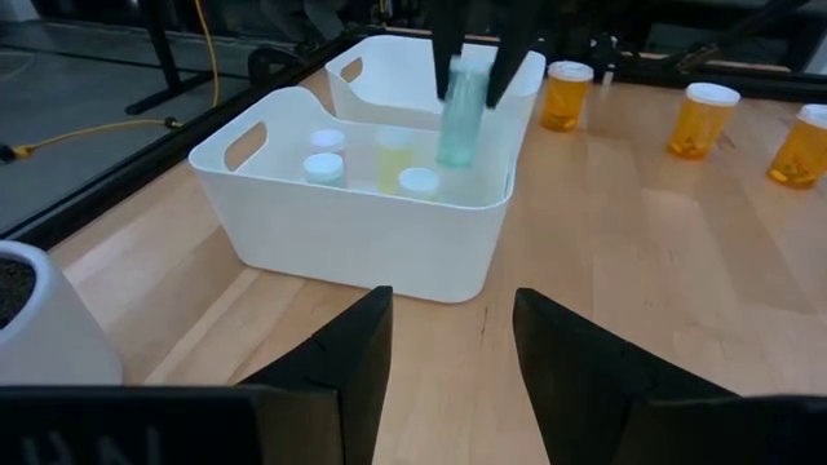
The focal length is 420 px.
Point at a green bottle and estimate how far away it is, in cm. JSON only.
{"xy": [461, 114], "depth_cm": 25.0}
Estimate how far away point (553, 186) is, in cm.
38.3
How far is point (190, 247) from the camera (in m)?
0.304
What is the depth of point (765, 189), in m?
0.389
